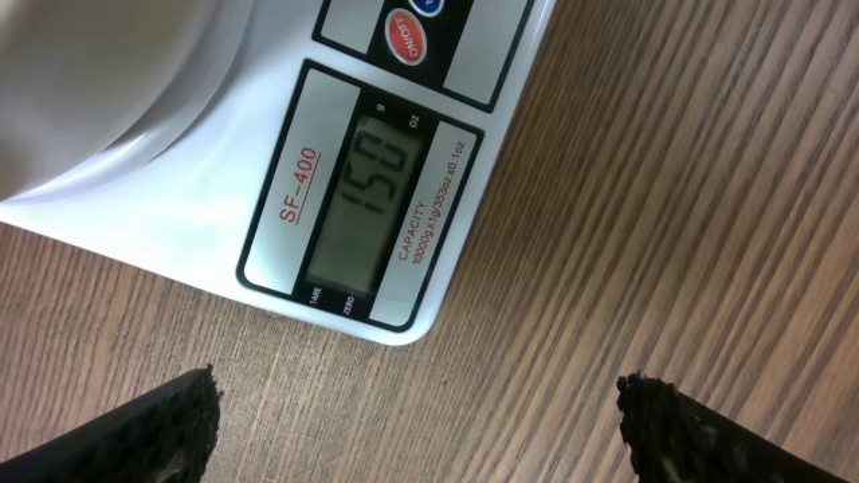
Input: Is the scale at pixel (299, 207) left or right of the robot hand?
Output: From what I can see, left.
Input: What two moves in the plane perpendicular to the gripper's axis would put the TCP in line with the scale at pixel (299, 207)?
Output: The alignment correction needed for the scale at pixel (299, 207) in the gripper's frame is 0.037 meters to the left and 0.026 meters up.
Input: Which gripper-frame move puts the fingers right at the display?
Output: Go 0.020 meters to the left, 0.021 meters up and 0.050 meters forward.
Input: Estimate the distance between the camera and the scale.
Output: Looks like 0.127 meters.
